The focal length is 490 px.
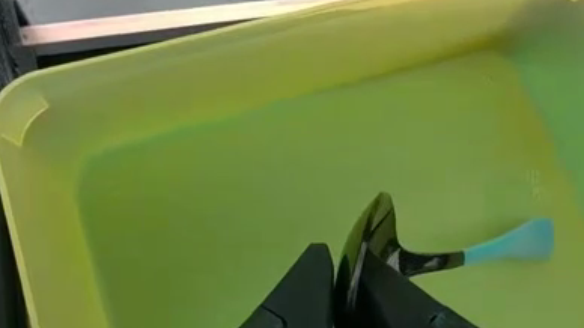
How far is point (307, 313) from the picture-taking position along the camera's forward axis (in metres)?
0.071

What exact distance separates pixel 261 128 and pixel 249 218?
0.045 m

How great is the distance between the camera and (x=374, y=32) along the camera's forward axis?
0.217m

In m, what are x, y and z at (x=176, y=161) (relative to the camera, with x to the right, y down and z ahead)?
(-0.054, -0.001, 0.231)

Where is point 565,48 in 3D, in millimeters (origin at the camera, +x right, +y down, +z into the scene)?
(132, -56, 236)

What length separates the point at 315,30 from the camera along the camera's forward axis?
201 millimetres

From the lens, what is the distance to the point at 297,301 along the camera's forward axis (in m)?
0.075

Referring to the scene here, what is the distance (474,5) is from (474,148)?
72 mm

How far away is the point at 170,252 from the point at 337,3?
5.04 inches

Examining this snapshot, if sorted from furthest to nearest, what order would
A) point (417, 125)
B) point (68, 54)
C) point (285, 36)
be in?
1. point (417, 125)
2. point (68, 54)
3. point (285, 36)

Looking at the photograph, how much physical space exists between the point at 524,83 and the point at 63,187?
9.39 inches

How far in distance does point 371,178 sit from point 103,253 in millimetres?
129

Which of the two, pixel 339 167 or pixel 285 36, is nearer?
pixel 285 36

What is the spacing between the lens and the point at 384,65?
248 millimetres

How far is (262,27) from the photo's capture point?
0.187m

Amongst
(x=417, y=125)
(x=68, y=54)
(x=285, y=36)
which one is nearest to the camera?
(x=285, y=36)

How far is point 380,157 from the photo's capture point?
0.245 metres

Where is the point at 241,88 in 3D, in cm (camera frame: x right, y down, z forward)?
(-2.3, -3.4, 22.4)

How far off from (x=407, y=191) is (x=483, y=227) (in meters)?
0.042

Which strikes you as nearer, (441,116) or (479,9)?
(479,9)

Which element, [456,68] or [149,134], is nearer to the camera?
[149,134]

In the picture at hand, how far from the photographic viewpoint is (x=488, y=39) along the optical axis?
0.841 feet

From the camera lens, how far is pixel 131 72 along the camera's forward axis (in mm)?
184
